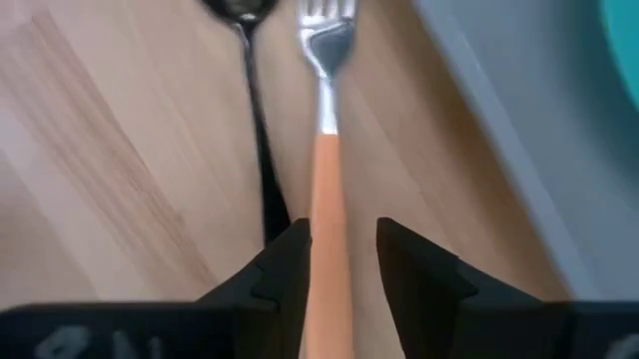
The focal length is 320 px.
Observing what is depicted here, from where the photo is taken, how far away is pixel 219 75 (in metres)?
0.13

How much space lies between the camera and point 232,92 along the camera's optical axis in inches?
5.11

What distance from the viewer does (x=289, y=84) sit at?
0.429 feet

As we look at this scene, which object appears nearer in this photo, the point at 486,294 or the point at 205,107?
the point at 486,294

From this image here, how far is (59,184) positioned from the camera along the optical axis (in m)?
0.13

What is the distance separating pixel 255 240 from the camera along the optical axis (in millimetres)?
131

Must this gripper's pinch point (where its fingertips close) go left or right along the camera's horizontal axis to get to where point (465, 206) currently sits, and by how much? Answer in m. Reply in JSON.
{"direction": "right", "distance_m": 0.050}

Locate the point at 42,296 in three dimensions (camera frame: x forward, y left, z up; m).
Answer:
(0.129, 0.110, -0.047)

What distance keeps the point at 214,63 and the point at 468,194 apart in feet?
0.38

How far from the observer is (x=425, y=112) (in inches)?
5.22

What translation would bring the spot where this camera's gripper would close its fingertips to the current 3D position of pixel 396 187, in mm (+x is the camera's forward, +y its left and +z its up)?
(23, -21, 14)

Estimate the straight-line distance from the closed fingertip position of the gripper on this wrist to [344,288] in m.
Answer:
0.03

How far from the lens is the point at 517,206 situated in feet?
0.44

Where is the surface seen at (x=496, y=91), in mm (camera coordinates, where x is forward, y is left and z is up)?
(132, -73, 35)

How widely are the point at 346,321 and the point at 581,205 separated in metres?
0.11

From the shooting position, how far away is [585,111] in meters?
0.13

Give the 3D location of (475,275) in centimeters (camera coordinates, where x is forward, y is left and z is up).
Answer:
(7.0, -3.4, -2.1)

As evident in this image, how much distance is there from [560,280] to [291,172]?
12.0 cm

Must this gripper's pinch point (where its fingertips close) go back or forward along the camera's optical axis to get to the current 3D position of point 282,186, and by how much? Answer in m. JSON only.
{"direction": "forward", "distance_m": 0.022}

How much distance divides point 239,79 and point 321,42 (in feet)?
0.12

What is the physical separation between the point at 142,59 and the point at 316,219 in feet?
0.31

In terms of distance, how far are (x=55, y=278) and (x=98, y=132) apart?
2.41 inches

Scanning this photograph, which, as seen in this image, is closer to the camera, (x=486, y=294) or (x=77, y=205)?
(x=486, y=294)

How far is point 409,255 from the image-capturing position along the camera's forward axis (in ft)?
0.27
